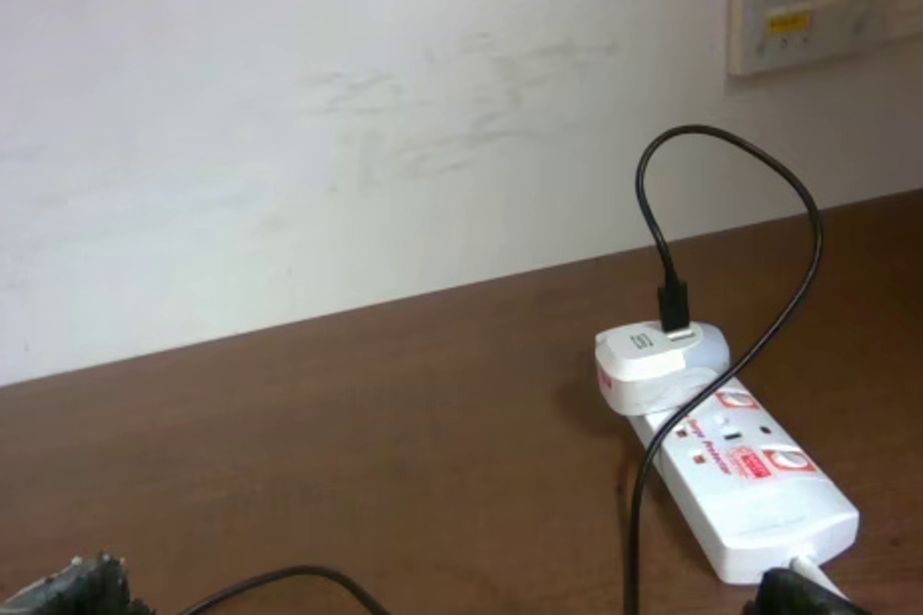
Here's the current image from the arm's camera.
1. Under 19 cm from my fingertips to the power strip?
No.
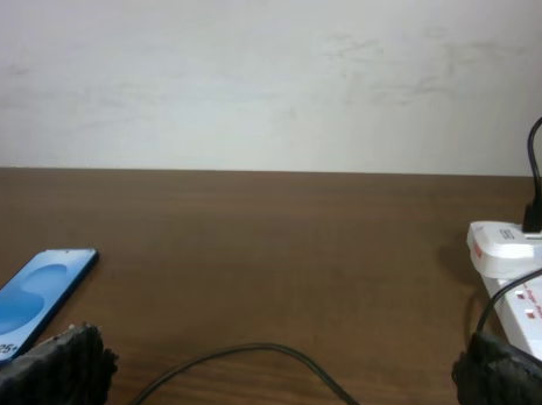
2. Under 60 cm from my fingertips to the phone?
Yes.
